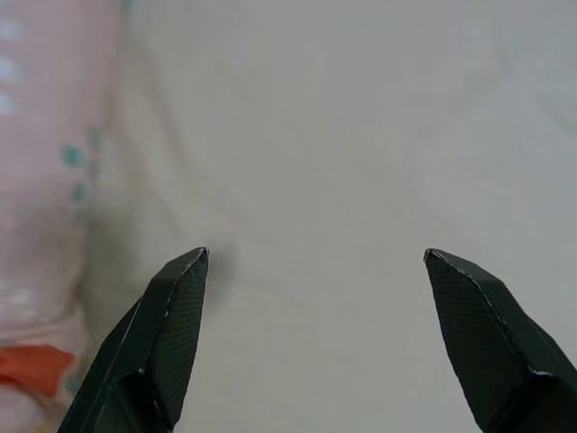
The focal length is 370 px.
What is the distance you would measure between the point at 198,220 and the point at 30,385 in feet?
0.496

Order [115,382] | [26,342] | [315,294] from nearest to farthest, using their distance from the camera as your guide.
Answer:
[115,382], [26,342], [315,294]

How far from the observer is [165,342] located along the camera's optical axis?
0.075 m

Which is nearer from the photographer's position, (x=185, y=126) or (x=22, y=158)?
(x=22, y=158)

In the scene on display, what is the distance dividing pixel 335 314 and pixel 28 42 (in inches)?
11.12

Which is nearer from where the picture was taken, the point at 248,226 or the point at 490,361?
the point at 490,361

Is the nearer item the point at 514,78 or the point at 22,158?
the point at 22,158

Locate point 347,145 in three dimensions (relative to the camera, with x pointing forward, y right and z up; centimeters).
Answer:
(34.4, 5.7, 6.2)

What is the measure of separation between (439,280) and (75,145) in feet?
0.858

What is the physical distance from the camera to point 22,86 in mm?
228

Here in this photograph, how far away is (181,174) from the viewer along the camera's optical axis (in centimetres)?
30.1

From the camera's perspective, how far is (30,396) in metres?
0.220

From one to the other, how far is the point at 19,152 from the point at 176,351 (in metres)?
0.209

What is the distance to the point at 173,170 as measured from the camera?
300mm

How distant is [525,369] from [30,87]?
28.7 centimetres

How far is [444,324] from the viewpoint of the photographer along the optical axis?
10.1 cm

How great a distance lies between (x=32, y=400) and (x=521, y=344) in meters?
0.266

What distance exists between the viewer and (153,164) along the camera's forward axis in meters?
0.298

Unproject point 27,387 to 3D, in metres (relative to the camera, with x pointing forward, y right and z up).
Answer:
(0.219, -0.155, -0.106)

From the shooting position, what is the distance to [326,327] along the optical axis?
0.931 feet

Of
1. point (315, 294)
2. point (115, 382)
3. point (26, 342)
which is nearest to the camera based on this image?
point (115, 382)

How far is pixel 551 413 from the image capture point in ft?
0.215

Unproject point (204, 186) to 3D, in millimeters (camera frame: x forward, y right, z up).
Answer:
(305, -69, 21)
